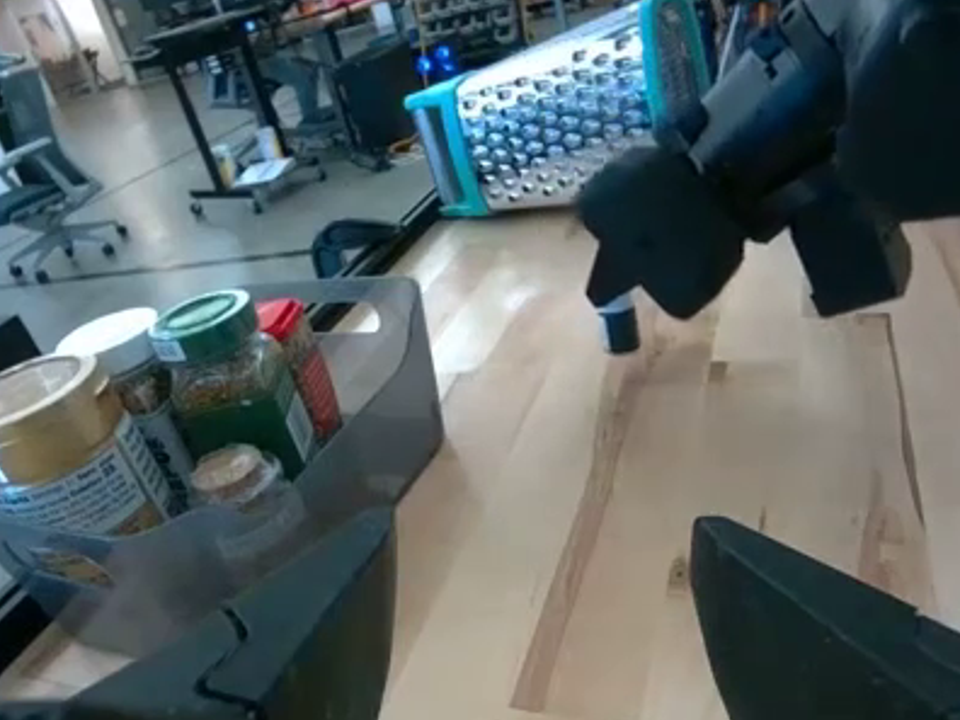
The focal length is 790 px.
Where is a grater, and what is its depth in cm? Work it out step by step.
Position in the image: (524, 124)
Endpoints: (435, 173), (703, 53)
Span in the image = sqrt((703 - 435)^2 + (173 - 53)^2) = 294 px
Real span ≈ 23.3 cm
Distance = focal length * real span / span in the image = 790 * 23.3 / 294 = 62.6 cm
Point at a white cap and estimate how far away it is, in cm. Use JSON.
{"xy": [110, 338], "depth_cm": 33.0}
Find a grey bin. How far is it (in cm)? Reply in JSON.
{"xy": [173, 570], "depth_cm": 27.4}
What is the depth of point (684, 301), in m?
0.280
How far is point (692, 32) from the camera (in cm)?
58.3
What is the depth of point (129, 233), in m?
4.496
